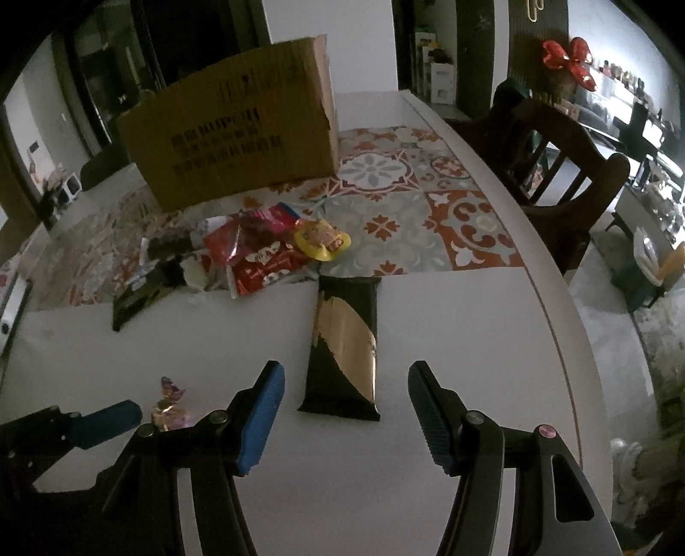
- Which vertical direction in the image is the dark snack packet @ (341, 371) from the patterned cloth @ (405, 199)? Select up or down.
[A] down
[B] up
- A
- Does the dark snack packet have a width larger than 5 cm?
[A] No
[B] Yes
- A
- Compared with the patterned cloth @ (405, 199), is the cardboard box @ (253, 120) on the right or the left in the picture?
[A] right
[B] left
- B
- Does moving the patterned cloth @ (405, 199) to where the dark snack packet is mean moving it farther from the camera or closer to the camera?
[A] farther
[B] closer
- B
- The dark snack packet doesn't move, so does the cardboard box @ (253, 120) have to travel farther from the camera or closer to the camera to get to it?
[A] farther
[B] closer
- B
